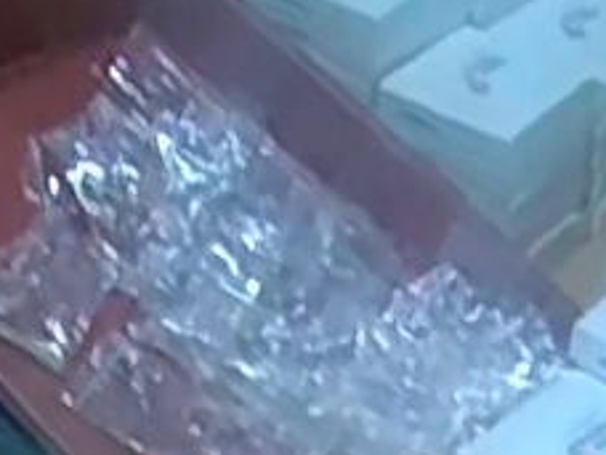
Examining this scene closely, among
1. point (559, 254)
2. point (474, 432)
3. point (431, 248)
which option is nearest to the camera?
point (474, 432)

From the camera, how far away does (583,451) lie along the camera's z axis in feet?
2.24

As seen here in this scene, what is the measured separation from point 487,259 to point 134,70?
0.21 m

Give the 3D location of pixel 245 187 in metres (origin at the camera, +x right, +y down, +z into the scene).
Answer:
(-0.028, -0.019, 0.803)

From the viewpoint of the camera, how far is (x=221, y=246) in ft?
2.53

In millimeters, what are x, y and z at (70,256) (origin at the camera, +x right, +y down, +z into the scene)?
(-106, 13, 748)

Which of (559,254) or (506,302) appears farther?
(559,254)

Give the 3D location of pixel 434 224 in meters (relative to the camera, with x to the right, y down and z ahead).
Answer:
(0.065, -0.001, 0.809)

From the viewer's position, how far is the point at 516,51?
33.94 inches

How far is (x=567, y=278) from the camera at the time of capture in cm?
94.1

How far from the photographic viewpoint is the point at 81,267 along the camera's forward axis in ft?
2.44

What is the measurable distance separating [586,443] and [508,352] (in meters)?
0.09

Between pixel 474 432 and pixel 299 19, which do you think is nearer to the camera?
pixel 474 432

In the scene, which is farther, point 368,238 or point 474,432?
point 368,238

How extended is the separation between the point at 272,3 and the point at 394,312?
183mm

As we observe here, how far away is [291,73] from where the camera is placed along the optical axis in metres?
0.82

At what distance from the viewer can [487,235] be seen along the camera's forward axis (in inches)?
31.37

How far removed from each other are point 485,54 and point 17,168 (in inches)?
10.01

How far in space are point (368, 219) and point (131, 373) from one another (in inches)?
6.24

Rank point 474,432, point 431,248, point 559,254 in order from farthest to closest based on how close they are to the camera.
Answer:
point 559,254
point 431,248
point 474,432

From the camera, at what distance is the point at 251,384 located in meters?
0.73

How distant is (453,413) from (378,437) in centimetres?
3.7

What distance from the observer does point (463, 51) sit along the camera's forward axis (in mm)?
853
